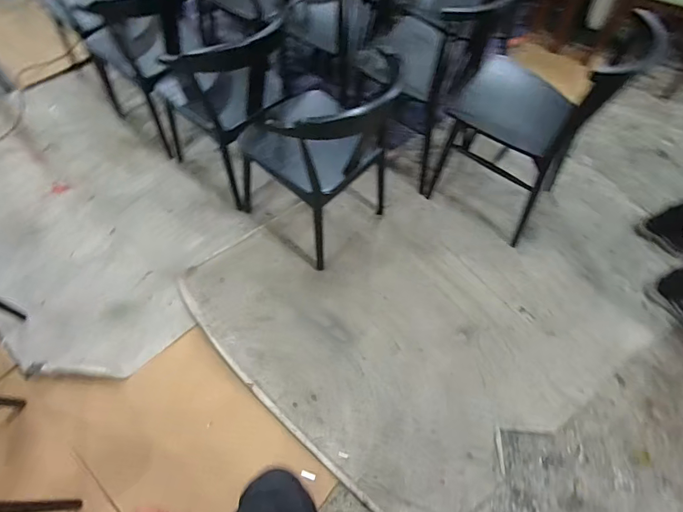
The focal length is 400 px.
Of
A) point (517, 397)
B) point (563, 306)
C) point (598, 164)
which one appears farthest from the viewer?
point (598, 164)

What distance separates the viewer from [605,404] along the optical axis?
1.425 metres

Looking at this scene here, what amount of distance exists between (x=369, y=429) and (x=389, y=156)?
1.302 m

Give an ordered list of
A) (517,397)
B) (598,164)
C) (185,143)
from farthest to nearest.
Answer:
(598,164) > (185,143) > (517,397)

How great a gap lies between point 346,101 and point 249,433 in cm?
152.3

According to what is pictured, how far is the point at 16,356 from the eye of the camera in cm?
141.8

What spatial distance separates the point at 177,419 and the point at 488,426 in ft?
3.476

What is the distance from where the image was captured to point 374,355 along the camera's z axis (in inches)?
58.51

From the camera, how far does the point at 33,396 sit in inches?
53.29

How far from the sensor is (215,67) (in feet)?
5.050

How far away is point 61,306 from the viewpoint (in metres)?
1.559

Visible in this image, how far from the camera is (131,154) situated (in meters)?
2.048

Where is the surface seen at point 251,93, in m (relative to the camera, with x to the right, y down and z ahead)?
(-0.340, -0.614, 1.503)

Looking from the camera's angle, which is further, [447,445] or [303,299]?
[303,299]

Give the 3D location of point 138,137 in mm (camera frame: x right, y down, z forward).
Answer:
(-1101, -638, 2119)

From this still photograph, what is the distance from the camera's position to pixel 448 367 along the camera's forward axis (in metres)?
1.475

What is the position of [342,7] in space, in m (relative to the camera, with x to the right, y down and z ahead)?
(0.002, -0.997, 1.617)

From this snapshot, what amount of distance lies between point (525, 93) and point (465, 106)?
218 millimetres

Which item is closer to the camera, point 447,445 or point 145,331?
point 447,445

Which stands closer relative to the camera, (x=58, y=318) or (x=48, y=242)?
(x=58, y=318)

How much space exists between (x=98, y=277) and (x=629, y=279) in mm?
2212

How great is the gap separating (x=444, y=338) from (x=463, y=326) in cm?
8.9

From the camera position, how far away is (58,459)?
1.242 metres
